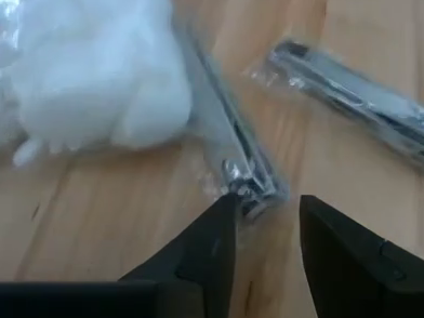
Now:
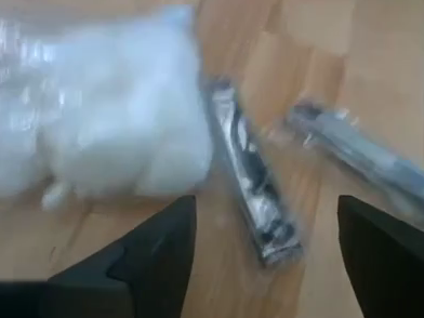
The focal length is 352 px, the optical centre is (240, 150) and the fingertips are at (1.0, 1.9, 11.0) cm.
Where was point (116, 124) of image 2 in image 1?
[85, 73]
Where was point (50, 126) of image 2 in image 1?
[14, 78]
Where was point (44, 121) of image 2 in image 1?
[8, 74]
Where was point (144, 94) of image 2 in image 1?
[113, 40]
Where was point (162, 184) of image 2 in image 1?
[140, 134]
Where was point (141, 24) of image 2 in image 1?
out of view
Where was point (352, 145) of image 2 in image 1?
[338, 80]
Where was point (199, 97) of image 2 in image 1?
[173, 42]
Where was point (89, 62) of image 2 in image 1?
[50, 9]
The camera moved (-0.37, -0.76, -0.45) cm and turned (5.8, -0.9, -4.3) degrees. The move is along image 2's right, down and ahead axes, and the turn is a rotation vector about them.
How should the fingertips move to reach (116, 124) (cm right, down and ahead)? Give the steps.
Same point in image 1: (85, 73)
Lens distortion: small
Corrected for the turn = (85, 73) rotated by (-5.8, 0.9, 4.3) degrees = (99, 99)
Parallax in y = 99 - 124 = -25 px
Pixels from centre = 99 - 150 = -51 px
Depth = (focal length * move down - pixels from centre * move ahead) / parallax = (352 * (-0.76) - (-51) * (-0.45)) / (-25) = (-267.52 - 22.95) / (-25) = -290.47 / (-25) = 11.6 cm
Right of the camera = (x - centre x) * depth / focal length = (116 - 240) * 11.6 / 352 = -4.1 cm
Down from the camera = (y - centre y) * depth / focal length = (124 - 150) * 11.6 / 352 = -0.9 cm
From the fingertips = (right, down, depth) - fingertips = (-4.1, -0.9, 11.6) - (1.0, 1.9, 11.0) = (-5.1, -2.8, 0.6) cm
Would the fingertips close on that exact spot? no
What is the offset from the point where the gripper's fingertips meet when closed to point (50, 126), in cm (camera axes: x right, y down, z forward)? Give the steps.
Same point in image 1: (14, 78)
Lens distortion: small
Corrected for the turn = (14, 78) rotated by (-5.8, 0.9, 4.3) degrees = (30, 99)
Parallax in y = 99 - 126 = -27 px
Pixels from centre = 99 - 150 = -51 px
Depth = (focal length * move down - pixels from centre * move ahead) / parallax = (352 * (-0.76) - (-51) * (-0.45)) / (-27) = (-267.52 - 22.95) / (-27) = -290.47 / (-27) = 10.8 cm
Right of the camera = (x - centre x) * depth / focal length = (50 - 240) * 10.8 / 352 = -5.8 cm
Down from the camera = (y - centre y) * depth / focal length = (126 - 150) * 10.8 / 352 = -0.7 cm
From the fingertips = (right, down, depth) - fingertips = (-5.8, -0.7, 10.8) - (1.0, 1.9, 11.0) = (-6.8, -2.6, -0.2) cm
Would the fingertips close on that exact spot? no
